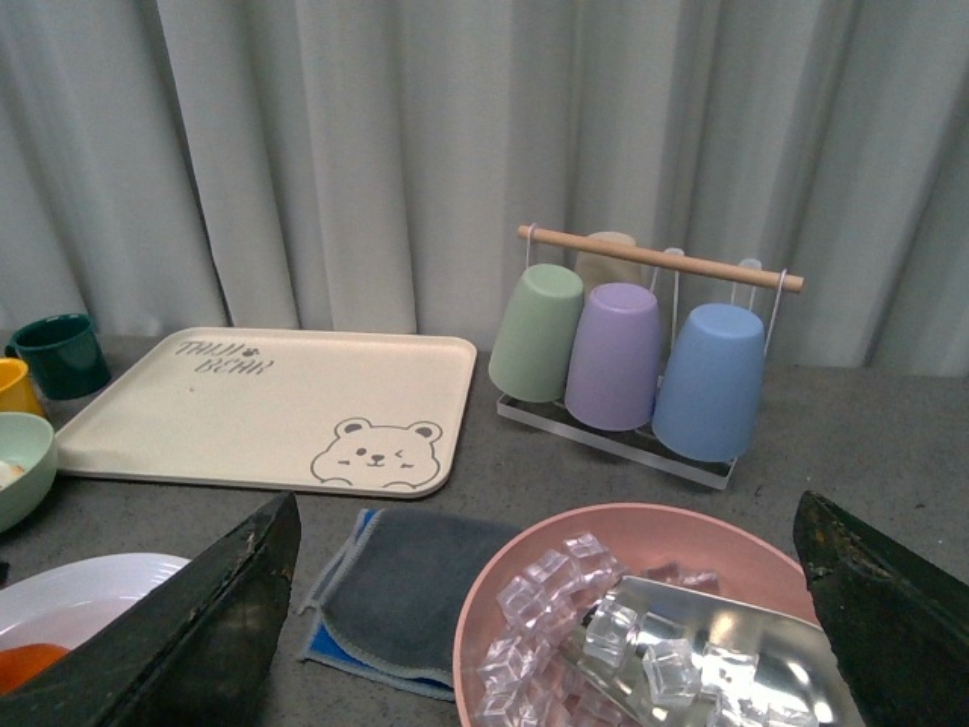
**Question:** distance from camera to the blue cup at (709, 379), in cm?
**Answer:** Relative to the camera, the blue cup at (709, 379) sits at a depth of 43.7 centimetres.

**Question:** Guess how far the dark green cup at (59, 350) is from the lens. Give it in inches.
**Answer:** Relative to the camera, the dark green cup at (59, 350) sits at a depth of 24.6 inches.

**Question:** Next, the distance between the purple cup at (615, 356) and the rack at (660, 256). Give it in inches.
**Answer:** Measured in 3D, the distance from the purple cup at (615, 356) to the rack at (660, 256) is 4.4 inches.

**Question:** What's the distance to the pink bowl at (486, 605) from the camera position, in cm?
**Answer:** Along the camera's viewing axis, the pink bowl at (486, 605) is 31.8 centimetres out.

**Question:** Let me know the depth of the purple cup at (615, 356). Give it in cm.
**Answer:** Seen from the camera, the purple cup at (615, 356) lies at a depth of 47.3 centimetres.

